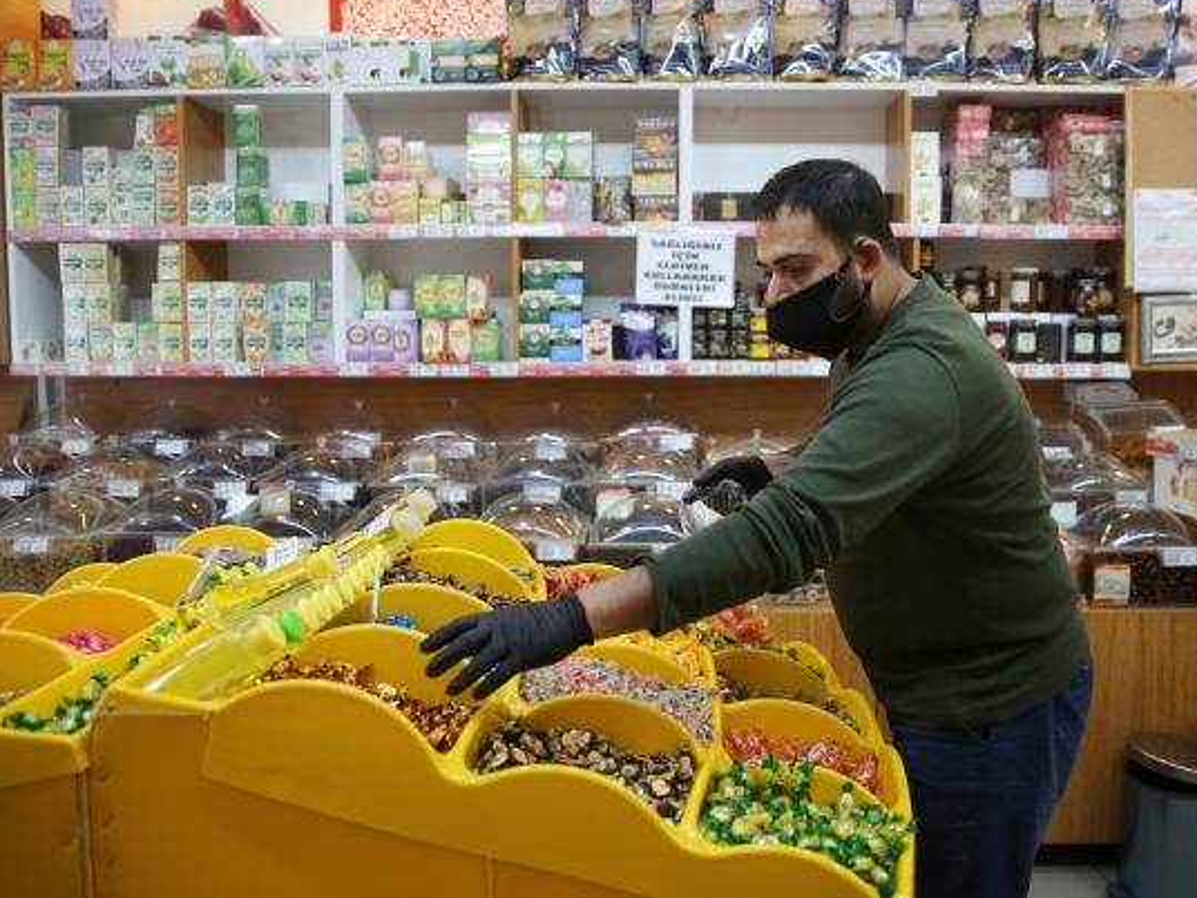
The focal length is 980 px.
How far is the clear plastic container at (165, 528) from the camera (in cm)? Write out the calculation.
Edge pixels: (100, 538), (215, 504)
Real size: about 33.9 cm
Size in the image = sqrt((215 - 100)^2 + (538 - 504)^2) = 120 px
Distance from the camera = focal length * real size / size in the image = 980 * 33.9 / 120 = 276.9 cm
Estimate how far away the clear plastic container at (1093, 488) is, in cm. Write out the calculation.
Edge pixels: (1046, 488), (1149, 488)
Real size: about 31.2 cm
Size in the image = 1149 - 1046 = 103 px
Distance from the camera = focal length * real size / size in the image = 980 * 31.2 / 103 = 296.9 cm
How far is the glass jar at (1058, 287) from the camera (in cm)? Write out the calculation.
Edge pixels: (1056, 268), (1056, 312)
Real size: about 15.0 cm
Size in the image = 312 - 268 = 44 px
Distance from the camera = focal length * real size / size in the image = 980 * 15.0 / 44 = 334.1 cm
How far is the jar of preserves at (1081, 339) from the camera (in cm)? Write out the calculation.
Edge pixels: (1082, 316), (1082, 362)
Real size: about 15.2 cm
Size in the image = 362 - 316 = 46 px
Distance from the camera = focal length * real size / size in the image = 980 * 15.2 / 46 = 323.8 cm
